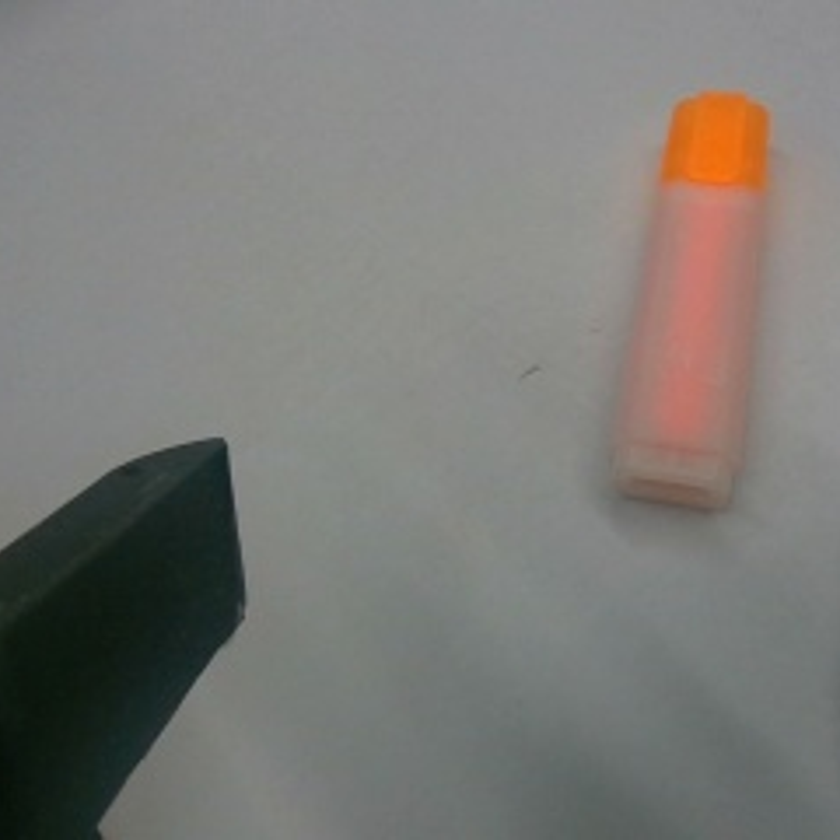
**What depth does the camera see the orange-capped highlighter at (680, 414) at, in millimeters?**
150 mm.

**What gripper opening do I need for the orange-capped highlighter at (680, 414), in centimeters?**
2.4 cm.

